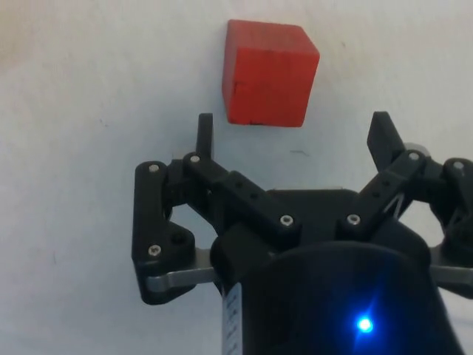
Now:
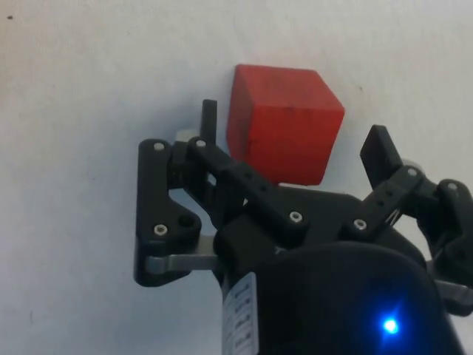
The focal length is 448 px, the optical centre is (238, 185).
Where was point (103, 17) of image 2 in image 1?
out of view
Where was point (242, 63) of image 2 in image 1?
[233, 18]
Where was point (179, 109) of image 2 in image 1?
[179, 62]
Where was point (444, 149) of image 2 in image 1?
[428, 106]
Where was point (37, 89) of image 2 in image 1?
[56, 42]
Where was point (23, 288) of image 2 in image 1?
[46, 229]
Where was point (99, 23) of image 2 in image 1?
out of view
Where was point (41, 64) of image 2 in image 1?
[60, 19]
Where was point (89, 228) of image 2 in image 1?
[103, 174]
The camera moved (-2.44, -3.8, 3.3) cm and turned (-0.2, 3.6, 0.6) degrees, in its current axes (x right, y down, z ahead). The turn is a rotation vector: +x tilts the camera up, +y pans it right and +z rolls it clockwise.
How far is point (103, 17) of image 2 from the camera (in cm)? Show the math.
Same point in image 1: out of view, so can't triangulate
Depth by eye ≈ 22.6 cm
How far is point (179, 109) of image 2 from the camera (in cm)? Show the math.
Same point in image 1: (179, 62)
Lens distortion: small
Without the rotation = (179, 62) rotated by (0.2, -3.6, -0.6) degrees = (149, 60)
Shift in y = 60 − 109 = -49 px
Pixels from centre = 60 − 185 = -125 px
Depth = (focal length × move down − pixels from centre × move ahead) ÷ shift = (448 × (-3.8) − (-125) × 3.3) ÷ (-49) = (-1702.4 − (-412.5)) ÷ (-49) = -1289.9 ÷ (-49) = 26.3 cm
